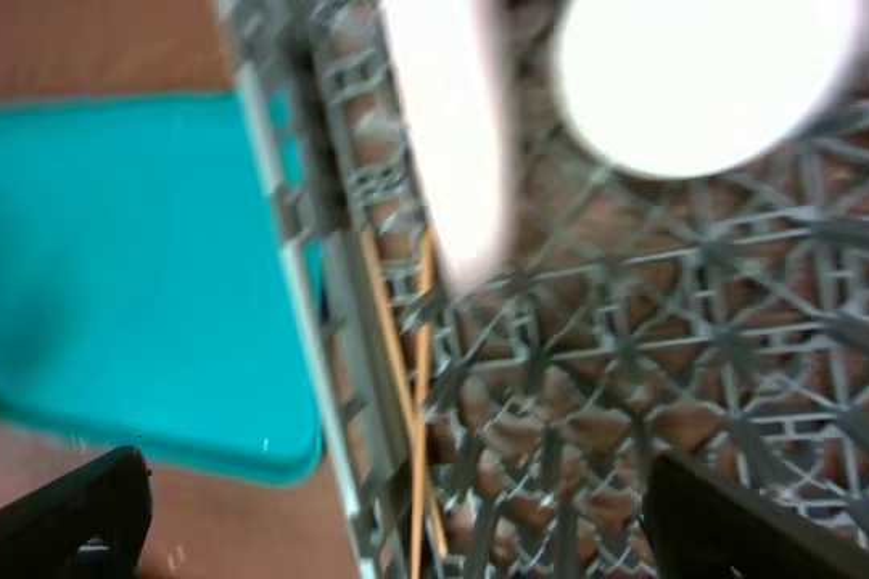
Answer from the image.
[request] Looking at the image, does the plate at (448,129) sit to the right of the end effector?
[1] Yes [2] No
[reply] [1]
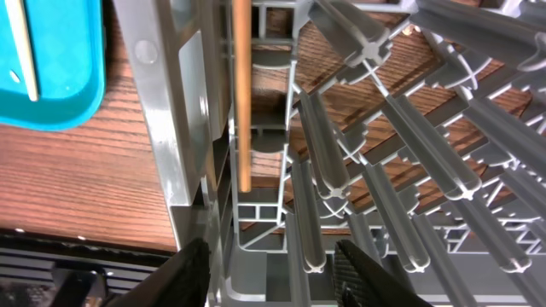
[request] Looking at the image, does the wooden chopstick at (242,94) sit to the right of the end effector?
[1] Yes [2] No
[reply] [2]
